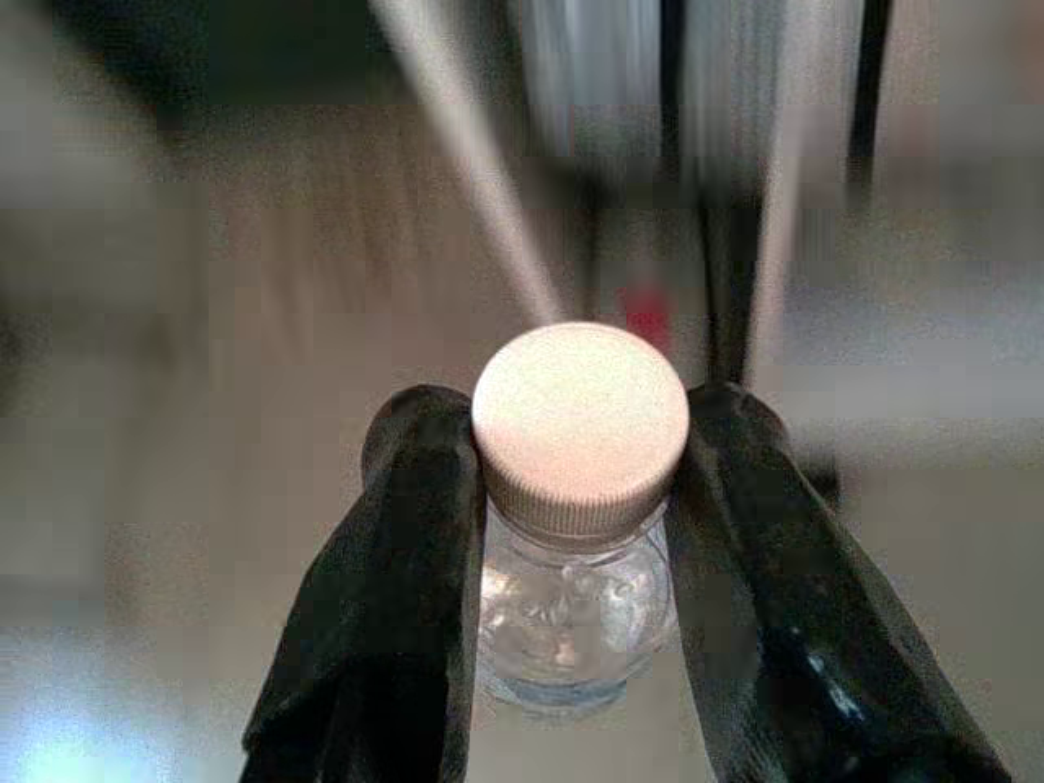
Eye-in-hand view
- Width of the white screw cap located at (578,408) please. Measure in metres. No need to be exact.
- It measures about 0.03 metres.
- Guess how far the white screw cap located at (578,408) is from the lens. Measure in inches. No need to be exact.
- Around 3 inches.
